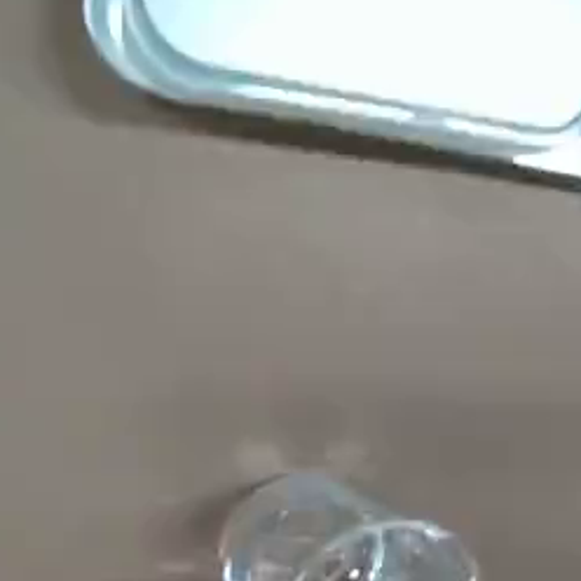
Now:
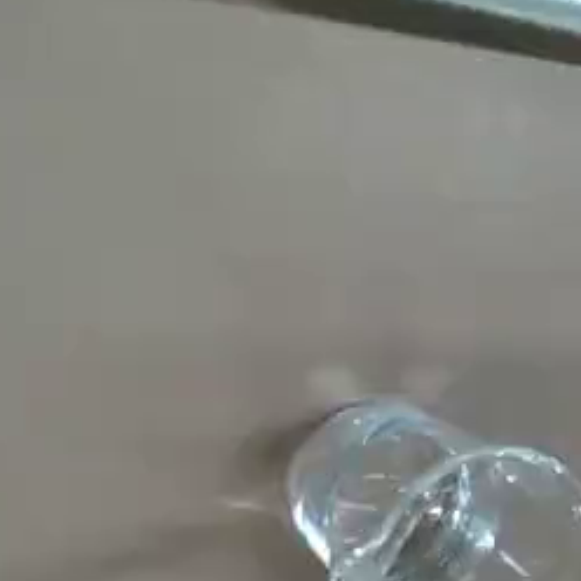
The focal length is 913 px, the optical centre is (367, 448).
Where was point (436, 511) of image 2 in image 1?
[353, 573]
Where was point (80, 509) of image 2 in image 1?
[28, 572]
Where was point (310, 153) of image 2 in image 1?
[236, 256]
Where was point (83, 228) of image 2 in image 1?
[32, 324]
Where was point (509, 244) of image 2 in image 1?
[417, 332]
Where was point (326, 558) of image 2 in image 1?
out of view
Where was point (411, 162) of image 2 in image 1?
[327, 262]
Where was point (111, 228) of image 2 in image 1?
[57, 324]
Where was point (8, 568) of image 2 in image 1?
out of view
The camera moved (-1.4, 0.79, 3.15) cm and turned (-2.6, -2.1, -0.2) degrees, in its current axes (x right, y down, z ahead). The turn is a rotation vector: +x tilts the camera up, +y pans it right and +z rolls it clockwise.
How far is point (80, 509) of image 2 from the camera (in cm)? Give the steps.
Match in image 1: (28, 572)
Lens distortion: small
Corrected for the turn = (28, 572) rotated by (2.6, 2.1, 0.2) degrees = (67, 528)
Shift in y = 528 - 509 = 19 px
Pixels from centre = 528 - 448 = 80 px
Depth = (focal length · move down - pixels from centre · move ahead) / shift = (913 · 0.79 - 80 · 3.15) / 19 = (721.27 - 252) / 19 = 469.27 / 19 = 24.7 cm
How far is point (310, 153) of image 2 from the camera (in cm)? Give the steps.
Match in image 1: (236, 256)
Lens distortion: small
Corrected for the turn = (236, 256) rotated by (2.6, 2.1, 0.2) degrees = (270, 213)
Shift in y = 213 - 153 = 60 px
Pixels from centre = 213 - 448 = -235 px
Depth = (focal length · move down - pixels from centre · move ahead) / shift = (913 · 0.79 - (-235) · 3.15) / 60 = (721.27 - (-740.25)) / 60 = 1461.52 / 60 = 24.4 cm
